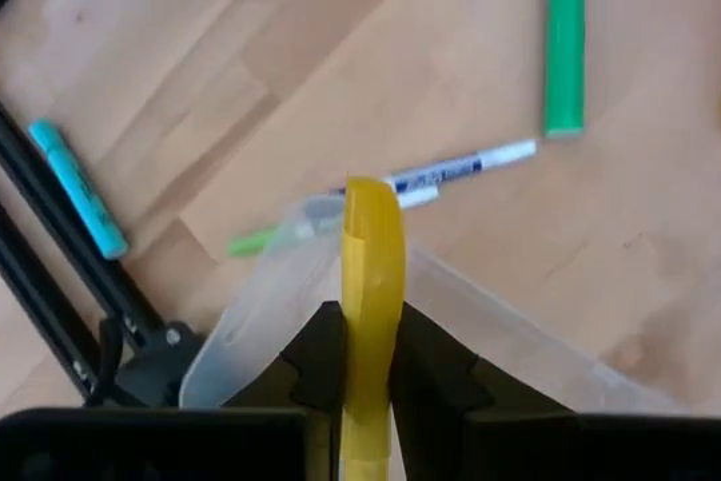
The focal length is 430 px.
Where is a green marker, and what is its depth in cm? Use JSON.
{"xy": [565, 26], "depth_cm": 22.5}
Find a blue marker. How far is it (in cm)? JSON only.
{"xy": [102, 227], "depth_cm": 30.6}
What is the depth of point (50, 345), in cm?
32.4
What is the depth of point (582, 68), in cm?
22.7
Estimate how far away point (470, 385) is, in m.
0.06
